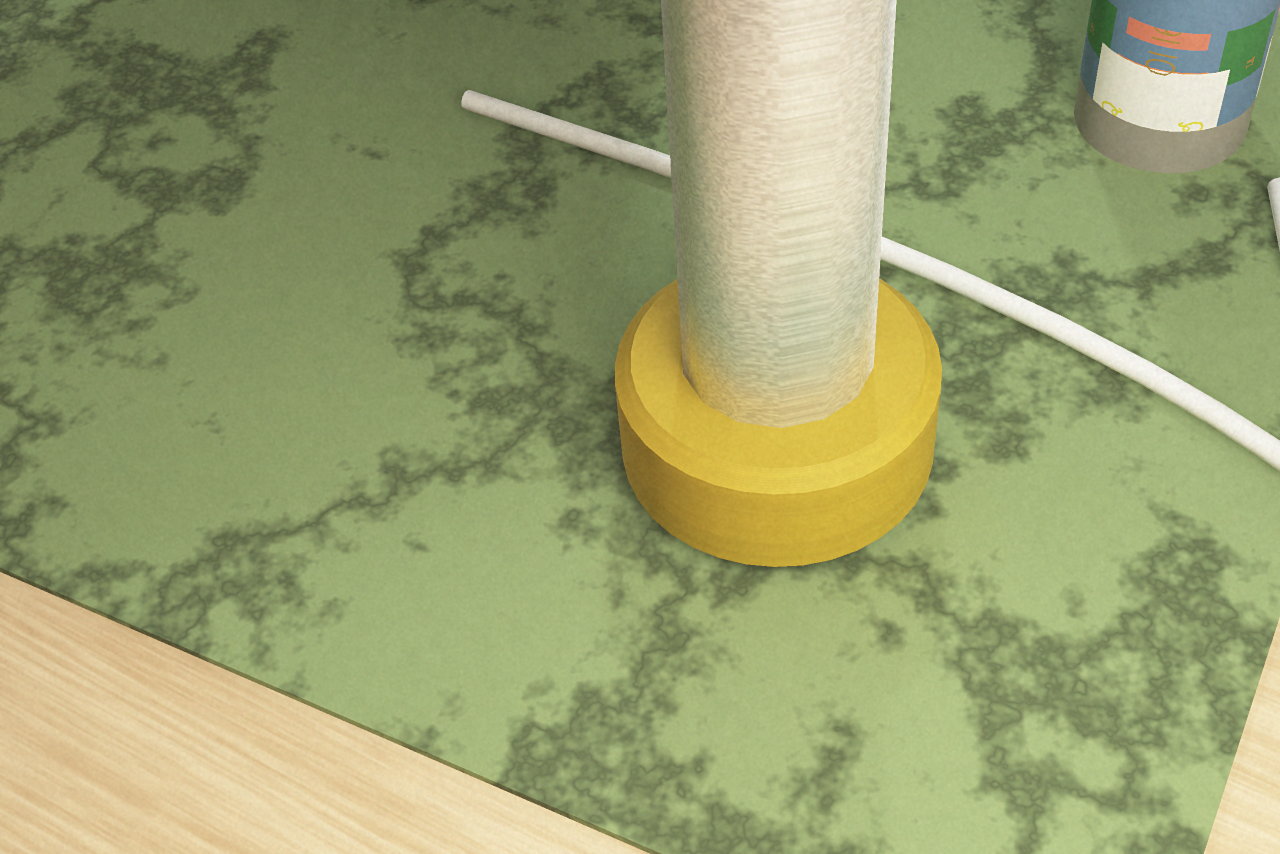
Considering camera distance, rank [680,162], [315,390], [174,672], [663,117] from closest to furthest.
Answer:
[680,162] < [174,672] < [315,390] < [663,117]

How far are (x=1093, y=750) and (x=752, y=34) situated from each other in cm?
17.0

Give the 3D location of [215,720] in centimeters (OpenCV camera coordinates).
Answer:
(-9.5, 6.6, 39.4)

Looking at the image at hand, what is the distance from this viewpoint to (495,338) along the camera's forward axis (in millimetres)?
463

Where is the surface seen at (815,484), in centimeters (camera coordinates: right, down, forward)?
(3.8, 1.3, 38.4)

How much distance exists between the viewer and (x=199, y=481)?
0.44 metres

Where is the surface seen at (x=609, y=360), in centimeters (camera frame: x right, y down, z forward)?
(-0.8, -1.7, 45.5)

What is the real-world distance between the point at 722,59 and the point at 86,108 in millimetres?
288

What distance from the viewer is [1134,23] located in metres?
0.46

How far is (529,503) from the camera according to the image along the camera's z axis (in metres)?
0.43

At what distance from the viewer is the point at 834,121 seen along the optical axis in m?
0.33

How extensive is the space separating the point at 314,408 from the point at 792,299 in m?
0.15

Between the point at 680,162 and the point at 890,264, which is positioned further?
the point at 890,264

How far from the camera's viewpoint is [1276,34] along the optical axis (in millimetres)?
525

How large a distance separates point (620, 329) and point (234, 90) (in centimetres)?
16.1

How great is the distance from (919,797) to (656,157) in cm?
20.8

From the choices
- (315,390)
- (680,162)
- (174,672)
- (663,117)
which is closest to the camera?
(680,162)

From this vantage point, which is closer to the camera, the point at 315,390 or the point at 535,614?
the point at 535,614

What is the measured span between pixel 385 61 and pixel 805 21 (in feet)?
0.86

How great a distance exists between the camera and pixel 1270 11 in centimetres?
45.6

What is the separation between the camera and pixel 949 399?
1.442 ft

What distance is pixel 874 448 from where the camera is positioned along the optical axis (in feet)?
1.27
